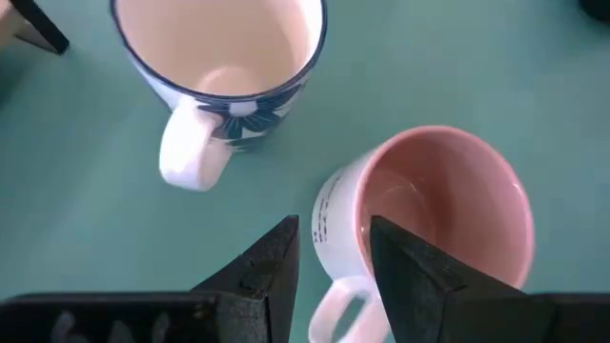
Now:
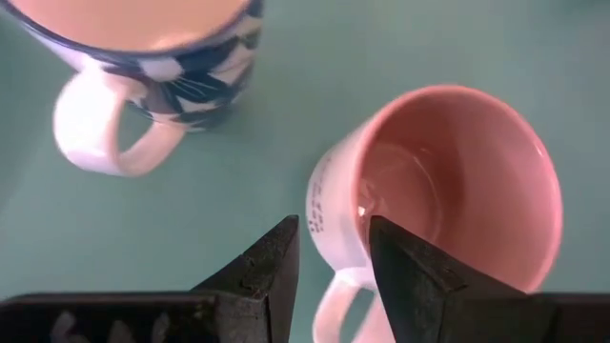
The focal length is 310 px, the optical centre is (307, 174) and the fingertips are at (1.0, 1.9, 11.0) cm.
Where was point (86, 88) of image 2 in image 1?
[184, 120]
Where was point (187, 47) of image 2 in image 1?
[268, 93]
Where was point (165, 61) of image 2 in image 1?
[248, 103]
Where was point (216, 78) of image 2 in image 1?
[276, 114]
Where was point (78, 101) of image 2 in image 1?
[179, 130]
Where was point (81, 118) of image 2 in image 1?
[179, 144]
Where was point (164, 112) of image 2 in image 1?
[224, 138]
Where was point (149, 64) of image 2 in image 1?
[234, 104]
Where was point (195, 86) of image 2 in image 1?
[259, 119]
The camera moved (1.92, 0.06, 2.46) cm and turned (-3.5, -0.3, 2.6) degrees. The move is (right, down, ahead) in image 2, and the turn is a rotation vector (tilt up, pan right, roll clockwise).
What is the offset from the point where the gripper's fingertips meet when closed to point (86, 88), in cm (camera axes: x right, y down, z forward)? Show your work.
In image 1: (184, 120)
Lens distortion: small
With the camera's turn undone = (184, 120) rotated by (3.5, 0.3, -2.6) degrees = (182, 106)
Parallax in x = 182 − 86 = 96 px
Pixels from centre = 182 − 307 = -125 px
Depth = (focal length × move right − pixels from centre × move ahead) / parallax = (310 × 1.92 − (-125) × 2.46) / 96 = (595.2 − (-307.5)) / 96 = 902.7 / 96 = 9.4 cm
Right of the camera = (x − centre x) × depth / focal length = (86 − 307) × 9.4 / 310 = -6.7 cm
Down from the camera = (y − centre y) × depth / focal length = (88 − 174) × 9.4 / 310 = -2.6 cm
From the fingertips = (right, down, depth) − fingertips = (-6.7, -2.6, 9.4) − (1.0, 1.9, 11.0) = (-7.7, -4.5, -1.6) cm
Between the fingers? no
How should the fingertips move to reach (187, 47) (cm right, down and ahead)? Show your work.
In image 1: (268, 93)
Lens distortion: small
With the camera's turn undone = (268, 93) rotated by (3.5, 0.3, -2.6) degrees = (265, 74)
Parallax in x = 265 − 187 = 78 px
Pixels from centre = 265 − 307 = -42 px
Depth = (focal length × move right − pixels from centre × move ahead) / parallax = (310 × 1.92 − (-42) × 2.46) / 78 = (595.2 − (-103.32)) / 78 = 698.52 / 78 = 9.0 cm
Right of the camera = (x − centre x) × depth / focal length = (187 − 307) × 9.0 / 310 = -3.5 cm
Down from the camera = (y − centre y) × depth / focal length = (47 − 174) × 9.0 / 310 = -3.7 cm
From the fingertips = (right, down, depth) − fingertips = (-3.5, -3.7, 9.0) − (1.0, 1.9, 11.0) = (-4.5, -5.6, -2.0) cm
Between the fingers? no
